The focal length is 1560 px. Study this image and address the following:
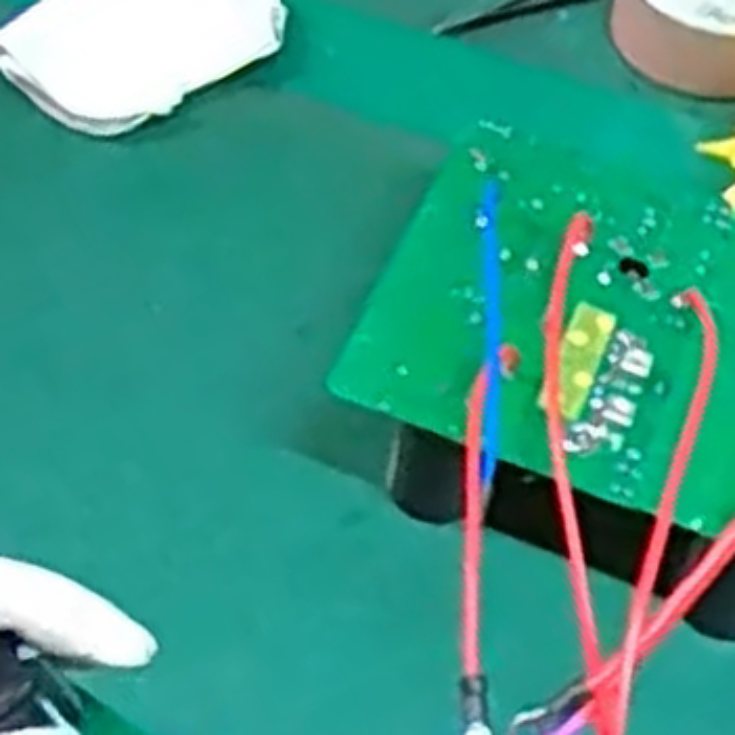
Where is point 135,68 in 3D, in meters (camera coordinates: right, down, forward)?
(-0.101, -0.130, 0.664)

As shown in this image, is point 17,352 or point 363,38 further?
point 363,38

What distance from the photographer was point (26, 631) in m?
0.409

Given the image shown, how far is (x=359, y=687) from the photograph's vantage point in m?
0.523

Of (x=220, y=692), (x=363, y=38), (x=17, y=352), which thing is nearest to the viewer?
(x=220, y=692)

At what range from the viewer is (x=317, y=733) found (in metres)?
0.512

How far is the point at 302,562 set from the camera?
552 millimetres

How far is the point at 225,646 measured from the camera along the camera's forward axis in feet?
1.742

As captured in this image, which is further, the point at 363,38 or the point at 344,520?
the point at 363,38

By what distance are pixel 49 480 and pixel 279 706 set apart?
0.120m

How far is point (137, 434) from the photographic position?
575 mm

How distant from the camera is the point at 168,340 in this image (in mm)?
597

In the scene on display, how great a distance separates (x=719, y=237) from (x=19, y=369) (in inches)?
10.71

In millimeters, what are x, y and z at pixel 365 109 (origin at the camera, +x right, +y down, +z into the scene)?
(-1, -117, 701)

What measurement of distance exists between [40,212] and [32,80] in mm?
61

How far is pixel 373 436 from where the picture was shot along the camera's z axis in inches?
22.63

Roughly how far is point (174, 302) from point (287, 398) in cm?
6.3

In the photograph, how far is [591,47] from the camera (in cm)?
75.3

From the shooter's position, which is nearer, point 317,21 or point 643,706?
point 643,706

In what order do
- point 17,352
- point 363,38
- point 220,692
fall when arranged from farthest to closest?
1. point 363,38
2. point 17,352
3. point 220,692

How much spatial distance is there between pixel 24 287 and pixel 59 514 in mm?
110

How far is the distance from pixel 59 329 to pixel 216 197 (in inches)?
3.52

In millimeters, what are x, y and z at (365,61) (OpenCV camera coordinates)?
(-1, -142, 716)
